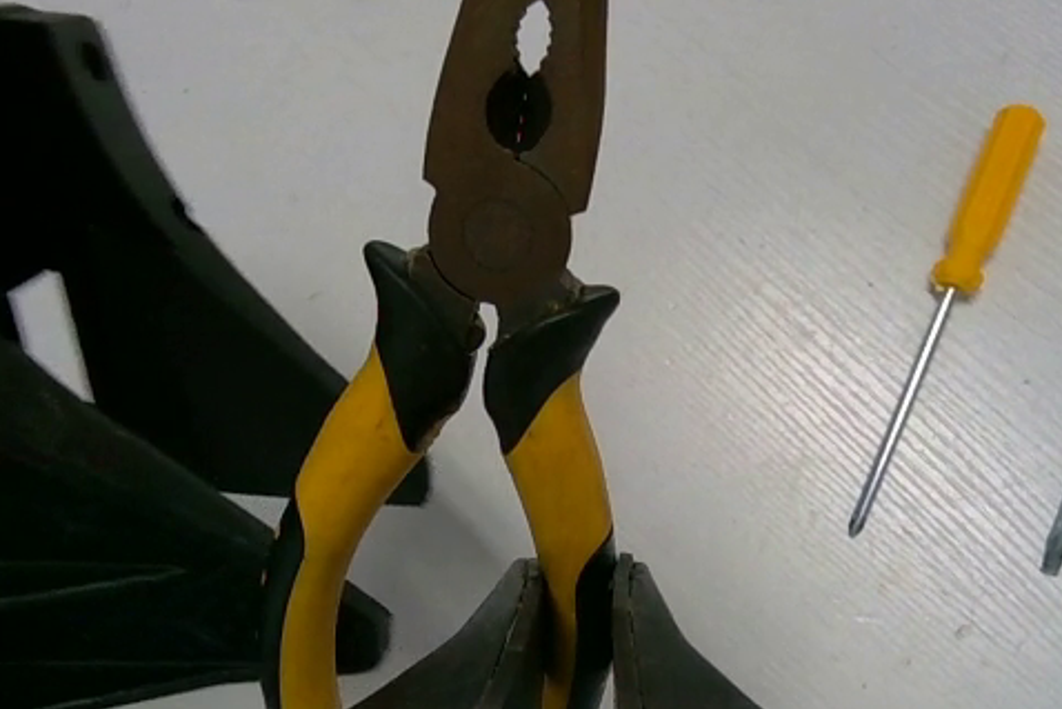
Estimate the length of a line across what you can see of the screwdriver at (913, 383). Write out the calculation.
True size ~ 16.3 cm
Edge pixels: (851, 536), (1025, 108)
Apparent size = sqrt((1025 - 851)**2 + (536 - 108)**2) = 462 px
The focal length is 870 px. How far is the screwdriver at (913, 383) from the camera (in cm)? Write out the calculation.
Distance = focal length * true size / apparent size = 870 * 16.3 / 462 = 30.7 cm
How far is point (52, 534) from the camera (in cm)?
13.7
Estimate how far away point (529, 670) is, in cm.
10.8
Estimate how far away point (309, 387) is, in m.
0.193
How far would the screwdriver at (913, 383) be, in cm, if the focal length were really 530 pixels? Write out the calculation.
Distance = focal length * true size / apparent size = 530 * 16.3 / 462 = 18.7 cm
